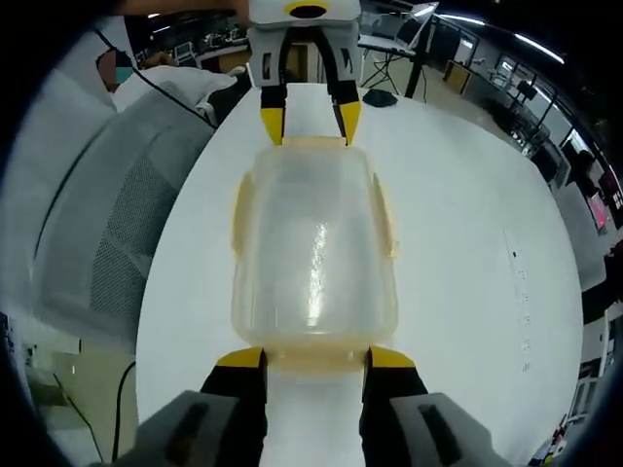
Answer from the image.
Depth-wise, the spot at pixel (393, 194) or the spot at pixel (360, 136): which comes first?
the spot at pixel (393, 194)
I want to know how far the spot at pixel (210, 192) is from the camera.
10.7 inches
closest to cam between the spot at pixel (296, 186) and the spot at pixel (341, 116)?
the spot at pixel (341, 116)
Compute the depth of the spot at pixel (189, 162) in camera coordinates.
12.3 inches
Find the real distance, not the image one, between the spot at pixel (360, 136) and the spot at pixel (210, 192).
10.9 inches
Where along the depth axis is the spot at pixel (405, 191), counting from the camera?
11.0 inches
